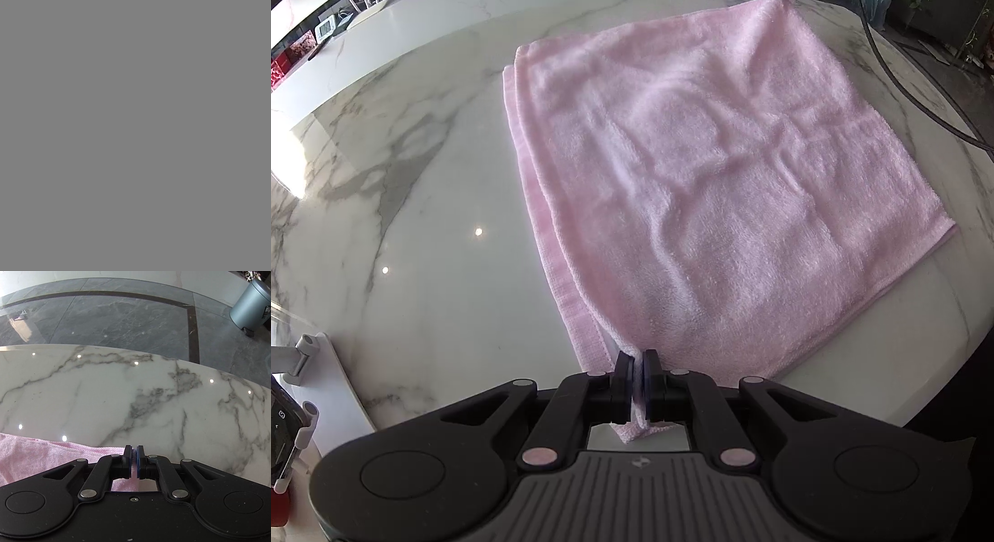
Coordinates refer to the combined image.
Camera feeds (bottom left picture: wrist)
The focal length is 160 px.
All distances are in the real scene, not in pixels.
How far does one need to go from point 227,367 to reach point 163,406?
729mm

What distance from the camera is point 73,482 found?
0.219 ft

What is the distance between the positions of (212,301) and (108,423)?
1.224 meters

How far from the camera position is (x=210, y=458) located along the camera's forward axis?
0.224m

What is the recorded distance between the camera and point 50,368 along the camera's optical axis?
24.1cm

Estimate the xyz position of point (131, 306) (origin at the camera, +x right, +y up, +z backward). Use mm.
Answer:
(-22, 603, -800)

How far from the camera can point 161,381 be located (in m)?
0.248

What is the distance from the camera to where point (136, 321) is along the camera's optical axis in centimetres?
77.0

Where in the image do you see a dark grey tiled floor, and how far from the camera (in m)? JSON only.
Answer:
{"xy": [115, 319], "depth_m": 0.767}

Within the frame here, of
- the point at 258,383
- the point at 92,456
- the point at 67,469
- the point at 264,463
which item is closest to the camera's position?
the point at 67,469

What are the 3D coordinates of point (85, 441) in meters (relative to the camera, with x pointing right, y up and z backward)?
(-0.073, -0.051, -0.219)

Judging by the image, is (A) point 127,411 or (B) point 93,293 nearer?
(A) point 127,411

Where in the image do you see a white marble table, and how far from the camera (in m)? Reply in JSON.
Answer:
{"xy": [115, 396], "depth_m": 0.237}

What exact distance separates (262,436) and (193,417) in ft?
0.578

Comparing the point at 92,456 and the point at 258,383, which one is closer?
the point at 92,456

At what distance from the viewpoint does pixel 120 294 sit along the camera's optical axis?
82.3 cm

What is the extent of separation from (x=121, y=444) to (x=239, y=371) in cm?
86.2

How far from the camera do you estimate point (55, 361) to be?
9.64 inches

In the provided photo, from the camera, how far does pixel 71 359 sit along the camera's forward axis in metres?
0.248
